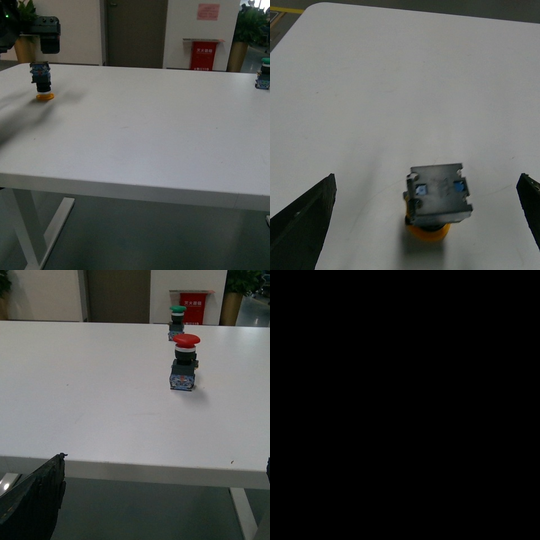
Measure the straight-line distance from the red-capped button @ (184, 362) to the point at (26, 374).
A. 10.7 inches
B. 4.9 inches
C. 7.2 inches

A

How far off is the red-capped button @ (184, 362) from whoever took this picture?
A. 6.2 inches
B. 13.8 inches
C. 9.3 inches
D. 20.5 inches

B

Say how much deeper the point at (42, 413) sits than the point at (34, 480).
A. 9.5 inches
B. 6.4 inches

A

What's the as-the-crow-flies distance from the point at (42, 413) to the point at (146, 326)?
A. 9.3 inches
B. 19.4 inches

B

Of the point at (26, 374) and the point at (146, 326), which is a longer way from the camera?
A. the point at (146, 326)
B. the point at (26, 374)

A

